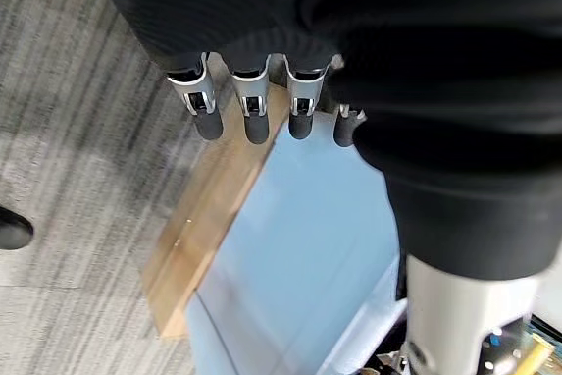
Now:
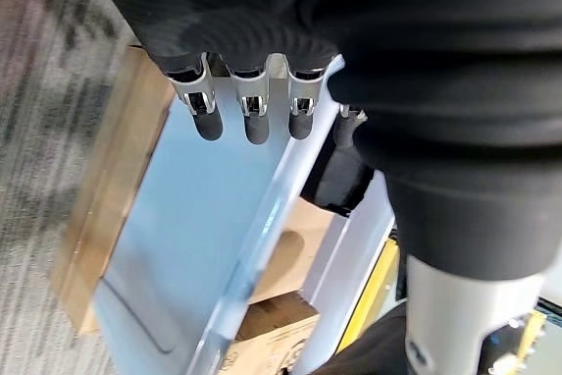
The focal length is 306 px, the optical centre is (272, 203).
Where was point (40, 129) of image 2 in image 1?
[157, 142]
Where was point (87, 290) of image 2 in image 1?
[175, 296]
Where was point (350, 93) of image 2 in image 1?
on the gripper
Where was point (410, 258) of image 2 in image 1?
on the gripper
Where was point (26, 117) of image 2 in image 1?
[148, 130]
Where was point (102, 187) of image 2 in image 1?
[200, 201]
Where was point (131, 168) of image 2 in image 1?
[232, 190]
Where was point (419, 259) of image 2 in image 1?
on the gripper
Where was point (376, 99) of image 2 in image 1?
on the gripper
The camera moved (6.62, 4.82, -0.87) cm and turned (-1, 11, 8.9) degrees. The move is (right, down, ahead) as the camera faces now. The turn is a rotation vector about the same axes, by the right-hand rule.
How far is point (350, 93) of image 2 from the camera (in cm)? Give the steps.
Match in image 1: it moves with the camera, so can't triangulate
Depth by eye: about 6.4 cm
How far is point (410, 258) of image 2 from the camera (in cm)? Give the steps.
Match in image 1: it moves with the camera, so can't triangulate
Depth by eye: about 8.0 cm
